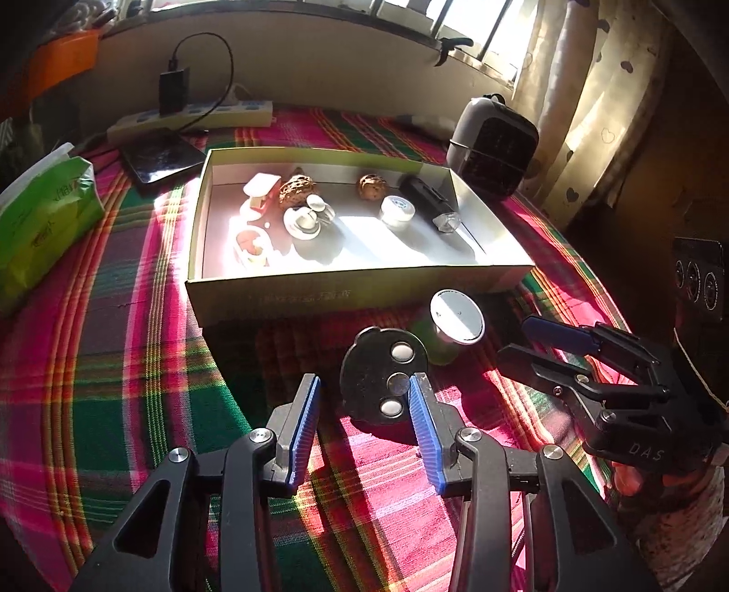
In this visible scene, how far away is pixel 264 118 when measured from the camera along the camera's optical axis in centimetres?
30.0

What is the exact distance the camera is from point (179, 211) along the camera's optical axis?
0.174 meters

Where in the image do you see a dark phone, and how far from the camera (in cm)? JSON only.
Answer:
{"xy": [162, 160], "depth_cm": 19.8}

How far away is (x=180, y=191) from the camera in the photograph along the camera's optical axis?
18.8cm

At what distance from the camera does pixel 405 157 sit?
35.9 centimetres

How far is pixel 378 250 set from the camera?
20.4cm

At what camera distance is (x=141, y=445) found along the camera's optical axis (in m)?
0.087

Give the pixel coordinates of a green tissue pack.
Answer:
(41, 219)

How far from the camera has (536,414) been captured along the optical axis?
0.515 ft

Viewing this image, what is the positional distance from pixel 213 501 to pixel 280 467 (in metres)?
0.057

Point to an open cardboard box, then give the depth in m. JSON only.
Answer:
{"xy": [319, 298], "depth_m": 0.141}

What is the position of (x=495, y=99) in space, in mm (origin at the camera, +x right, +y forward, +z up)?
(187, 282, 299)

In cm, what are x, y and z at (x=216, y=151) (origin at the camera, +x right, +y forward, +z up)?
(-11.8, 17.5, 12.6)

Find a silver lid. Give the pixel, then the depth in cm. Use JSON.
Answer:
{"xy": [457, 315], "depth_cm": 14.3}

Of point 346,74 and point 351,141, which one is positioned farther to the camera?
point 346,74

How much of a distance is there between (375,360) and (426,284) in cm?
6.3

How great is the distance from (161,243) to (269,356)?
11.8 cm

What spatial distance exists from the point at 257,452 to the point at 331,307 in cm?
9.4

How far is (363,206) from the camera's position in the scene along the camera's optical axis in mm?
233

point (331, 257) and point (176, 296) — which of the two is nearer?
point (176, 296)

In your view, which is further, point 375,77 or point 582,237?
point 582,237
